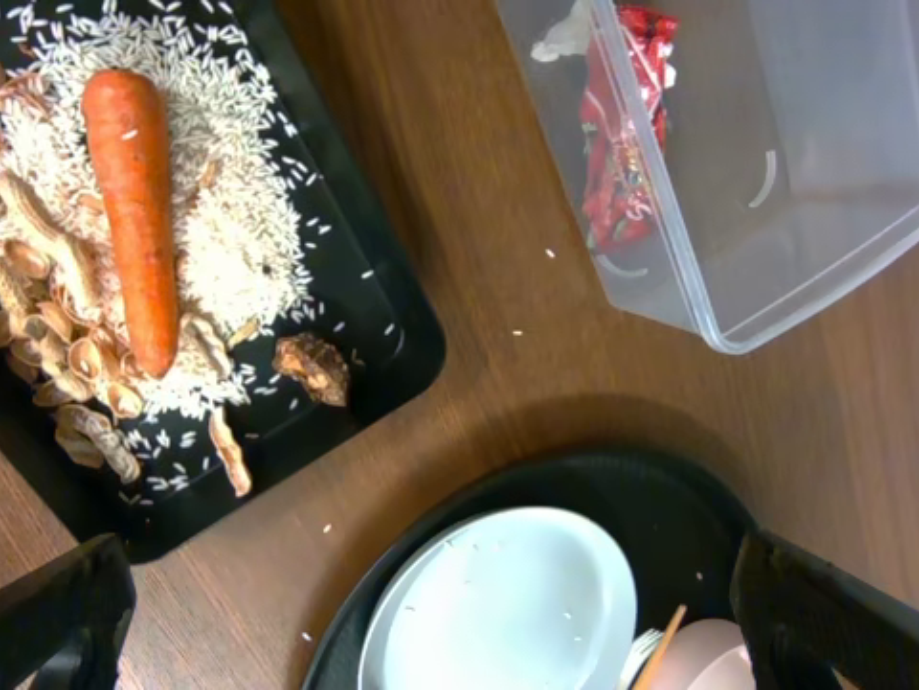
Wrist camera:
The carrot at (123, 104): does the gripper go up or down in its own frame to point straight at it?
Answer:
Up
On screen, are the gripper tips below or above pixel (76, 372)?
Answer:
Below
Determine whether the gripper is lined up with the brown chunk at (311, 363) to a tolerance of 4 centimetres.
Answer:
No
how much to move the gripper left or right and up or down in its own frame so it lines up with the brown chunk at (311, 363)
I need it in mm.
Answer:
Left 62 millimetres; down 70 millimetres
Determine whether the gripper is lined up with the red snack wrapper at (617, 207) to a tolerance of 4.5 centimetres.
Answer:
No
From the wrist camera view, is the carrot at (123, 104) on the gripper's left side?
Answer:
Yes
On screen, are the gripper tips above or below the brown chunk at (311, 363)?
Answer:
Below
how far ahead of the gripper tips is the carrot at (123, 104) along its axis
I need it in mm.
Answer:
196 millimetres
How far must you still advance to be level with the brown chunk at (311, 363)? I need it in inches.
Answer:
7.9 inches
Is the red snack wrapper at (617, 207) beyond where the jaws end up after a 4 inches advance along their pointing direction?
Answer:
Yes
